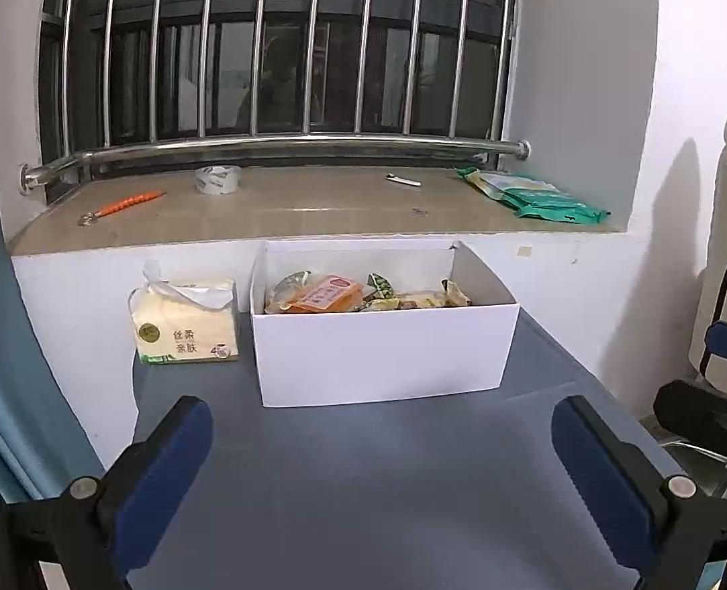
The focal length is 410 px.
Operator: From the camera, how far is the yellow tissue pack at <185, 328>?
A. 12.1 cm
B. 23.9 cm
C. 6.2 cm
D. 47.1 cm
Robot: D
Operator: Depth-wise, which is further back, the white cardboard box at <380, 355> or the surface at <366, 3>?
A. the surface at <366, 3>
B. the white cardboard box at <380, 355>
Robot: A
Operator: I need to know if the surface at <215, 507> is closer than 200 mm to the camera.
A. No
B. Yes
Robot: A
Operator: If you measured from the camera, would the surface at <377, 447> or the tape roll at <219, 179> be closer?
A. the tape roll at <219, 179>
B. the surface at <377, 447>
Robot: B
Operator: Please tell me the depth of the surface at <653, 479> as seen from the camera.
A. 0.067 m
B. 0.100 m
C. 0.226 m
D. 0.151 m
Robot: A
